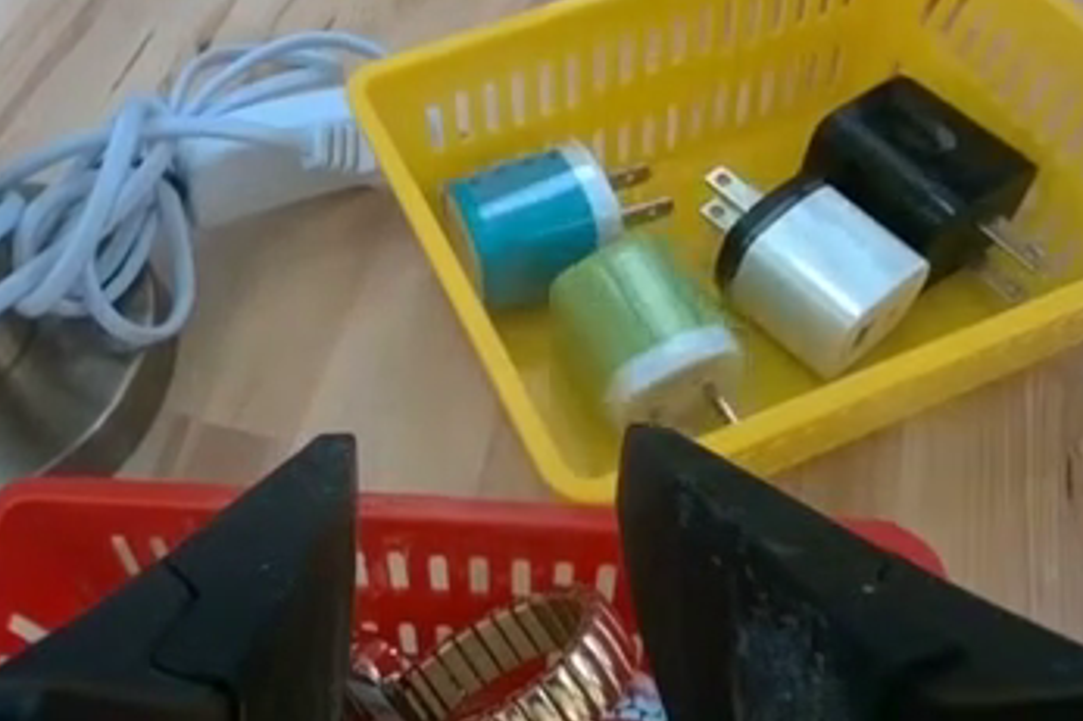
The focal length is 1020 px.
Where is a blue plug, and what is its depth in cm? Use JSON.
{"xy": [538, 216], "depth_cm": 22.8}
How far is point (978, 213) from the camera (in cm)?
22.4
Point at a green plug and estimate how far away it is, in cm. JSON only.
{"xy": [632, 323], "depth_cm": 20.7}
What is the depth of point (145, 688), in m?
0.056
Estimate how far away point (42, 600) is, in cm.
17.4
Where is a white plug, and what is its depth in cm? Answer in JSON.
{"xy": [822, 276], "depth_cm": 21.5}
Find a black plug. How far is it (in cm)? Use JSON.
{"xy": [925, 173], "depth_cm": 22.5}
